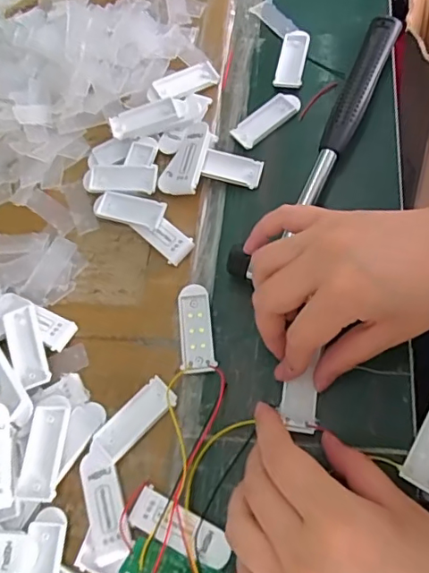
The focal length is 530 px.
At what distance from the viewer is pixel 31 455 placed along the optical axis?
12.58 inches

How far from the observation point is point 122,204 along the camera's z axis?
377 mm

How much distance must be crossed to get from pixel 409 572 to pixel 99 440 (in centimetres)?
18.1

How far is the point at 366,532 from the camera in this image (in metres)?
0.221

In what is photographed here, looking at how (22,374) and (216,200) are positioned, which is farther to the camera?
(216,200)

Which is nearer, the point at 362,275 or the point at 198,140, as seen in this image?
the point at 362,275

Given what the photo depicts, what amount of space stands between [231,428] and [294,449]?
0.225ft

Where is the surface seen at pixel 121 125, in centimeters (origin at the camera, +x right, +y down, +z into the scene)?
(-7.1, -12.2, 39.4)

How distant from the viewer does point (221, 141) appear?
397mm

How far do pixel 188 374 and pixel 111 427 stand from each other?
0.054 metres

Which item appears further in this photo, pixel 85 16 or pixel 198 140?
pixel 85 16

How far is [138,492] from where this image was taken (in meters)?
0.313

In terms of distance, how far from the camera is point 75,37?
424 millimetres

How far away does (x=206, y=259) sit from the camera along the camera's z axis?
1.190 ft

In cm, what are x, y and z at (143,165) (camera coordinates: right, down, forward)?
(-5.2, -9.0, 38.7)

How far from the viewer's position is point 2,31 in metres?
0.444

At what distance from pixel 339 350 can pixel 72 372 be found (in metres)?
0.168

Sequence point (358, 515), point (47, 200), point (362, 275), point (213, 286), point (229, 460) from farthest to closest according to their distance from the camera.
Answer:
point (47, 200)
point (213, 286)
point (229, 460)
point (362, 275)
point (358, 515)

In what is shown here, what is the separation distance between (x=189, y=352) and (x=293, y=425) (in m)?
0.077

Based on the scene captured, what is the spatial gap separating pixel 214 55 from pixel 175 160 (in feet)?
0.368

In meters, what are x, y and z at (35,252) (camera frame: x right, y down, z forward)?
(-0.127, -0.025, 0.379)

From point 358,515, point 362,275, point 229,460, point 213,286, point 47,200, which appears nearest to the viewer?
point 358,515

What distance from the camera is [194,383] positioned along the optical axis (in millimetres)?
333
